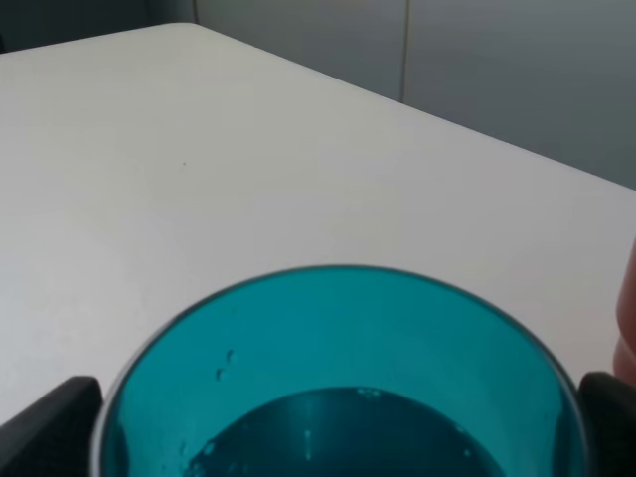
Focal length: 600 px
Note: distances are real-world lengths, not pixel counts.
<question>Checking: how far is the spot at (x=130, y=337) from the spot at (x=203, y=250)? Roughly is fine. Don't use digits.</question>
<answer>Six centimetres.</answer>
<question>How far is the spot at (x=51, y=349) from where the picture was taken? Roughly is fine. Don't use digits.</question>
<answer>Twenty-five centimetres.</answer>
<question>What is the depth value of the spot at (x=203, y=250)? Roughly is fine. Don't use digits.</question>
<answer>Thirty-one centimetres.</answer>
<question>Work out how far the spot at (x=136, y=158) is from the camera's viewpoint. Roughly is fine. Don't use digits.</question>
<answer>Thirty-nine centimetres.</answer>
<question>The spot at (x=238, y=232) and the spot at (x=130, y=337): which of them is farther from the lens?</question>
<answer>The spot at (x=238, y=232).</answer>
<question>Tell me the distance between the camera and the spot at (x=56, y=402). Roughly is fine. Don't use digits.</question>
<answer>Eleven centimetres.</answer>
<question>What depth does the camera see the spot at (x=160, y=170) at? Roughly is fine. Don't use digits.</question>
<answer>Thirty-eight centimetres.</answer>
